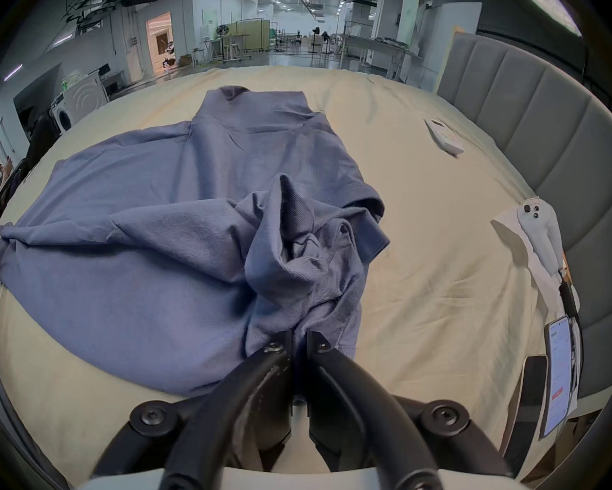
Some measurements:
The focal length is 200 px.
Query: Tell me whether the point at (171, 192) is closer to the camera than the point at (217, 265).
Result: no
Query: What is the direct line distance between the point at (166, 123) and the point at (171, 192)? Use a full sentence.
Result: The distance from the point at (166, 123) to the point at (171, 192) is 216 mm.
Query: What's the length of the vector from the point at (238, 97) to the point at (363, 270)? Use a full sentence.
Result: The Euclidean distance from the point at (238, 97) to the point at (363, 270) measures 294 mm.
